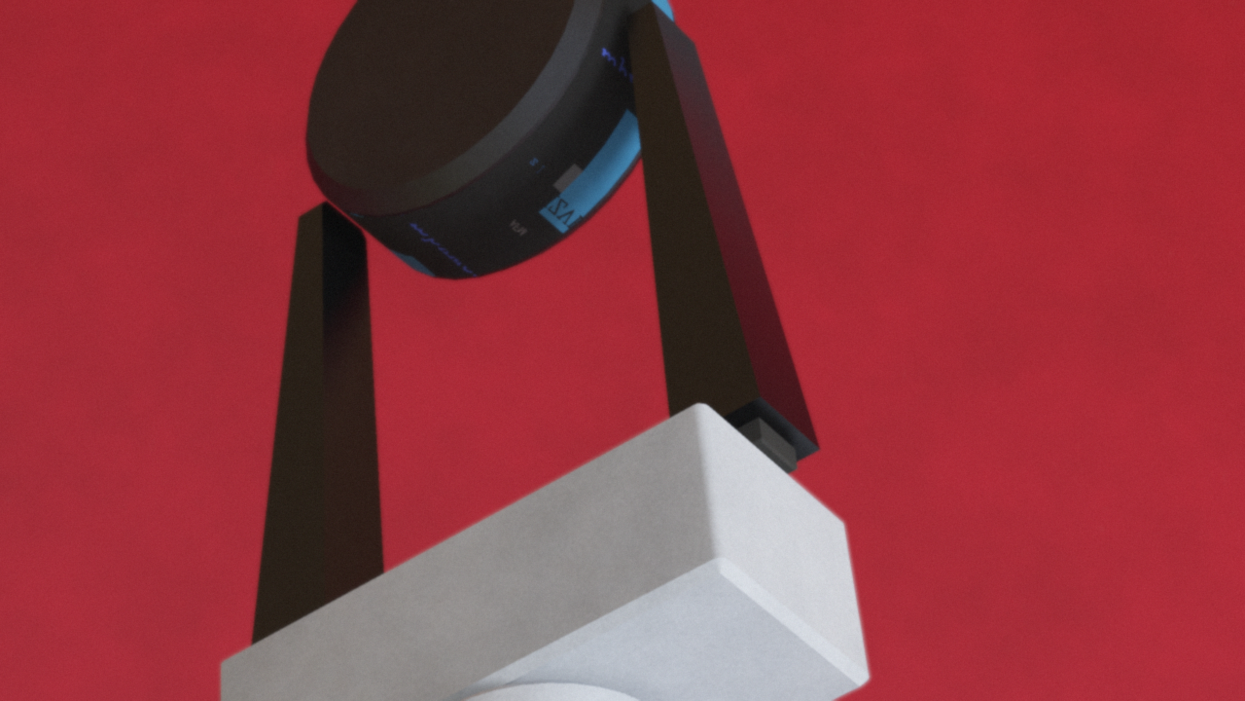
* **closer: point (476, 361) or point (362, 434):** Point (362, 434).
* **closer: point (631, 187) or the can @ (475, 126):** The can @ (475, 126).
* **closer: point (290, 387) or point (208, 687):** Point (290, 387).
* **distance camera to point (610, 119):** 680 millimeters.
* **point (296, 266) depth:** 706 millimeters.
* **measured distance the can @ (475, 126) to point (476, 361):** 794 millimeters.
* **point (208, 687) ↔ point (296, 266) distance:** 697 millimeters.
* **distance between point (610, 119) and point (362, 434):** 86 millimeters.
